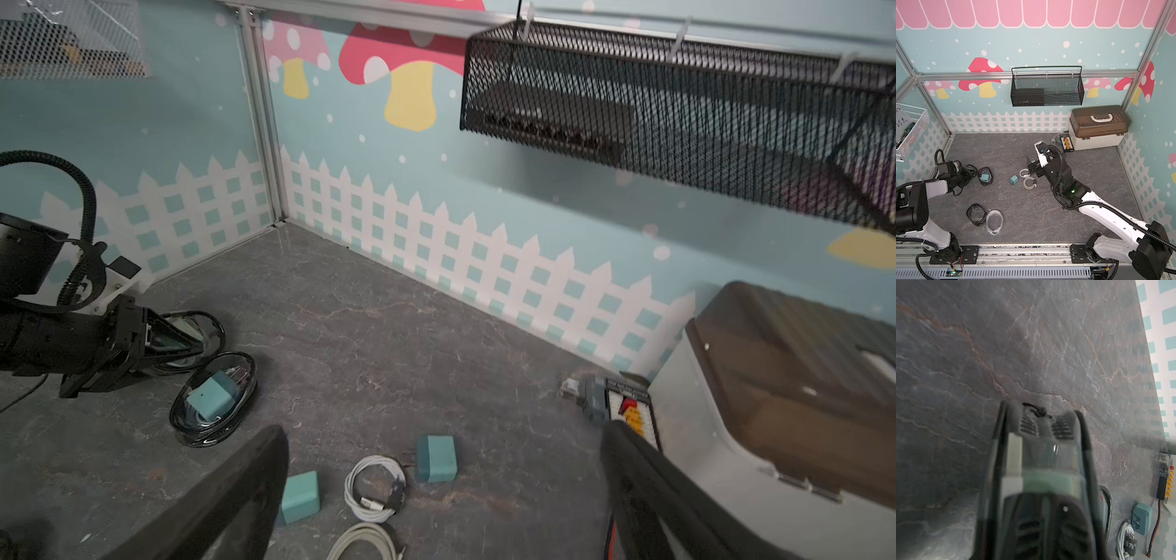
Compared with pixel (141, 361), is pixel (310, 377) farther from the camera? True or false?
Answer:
true
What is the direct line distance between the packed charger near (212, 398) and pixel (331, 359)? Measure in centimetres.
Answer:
15.0 cm
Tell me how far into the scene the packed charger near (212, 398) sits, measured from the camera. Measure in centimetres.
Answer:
37.8 cm
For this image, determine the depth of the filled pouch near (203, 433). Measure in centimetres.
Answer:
35.1 cm
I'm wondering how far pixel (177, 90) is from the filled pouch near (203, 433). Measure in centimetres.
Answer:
55.6 cm
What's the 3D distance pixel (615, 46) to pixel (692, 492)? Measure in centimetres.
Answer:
43.4 cm
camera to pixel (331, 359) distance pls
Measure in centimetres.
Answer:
48.1 cm
